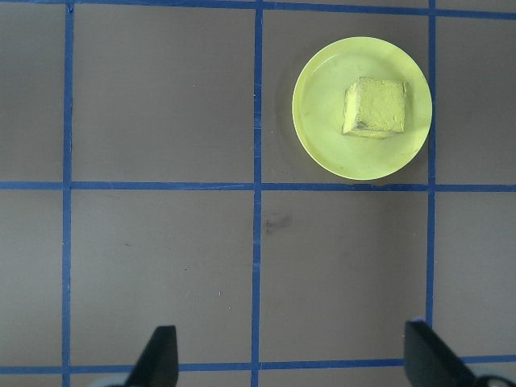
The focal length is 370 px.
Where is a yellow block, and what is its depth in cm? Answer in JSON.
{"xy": [376, 108], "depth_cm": 43.4}
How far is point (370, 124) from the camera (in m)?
0.434
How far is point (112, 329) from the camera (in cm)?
48.2
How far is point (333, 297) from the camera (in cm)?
50.1
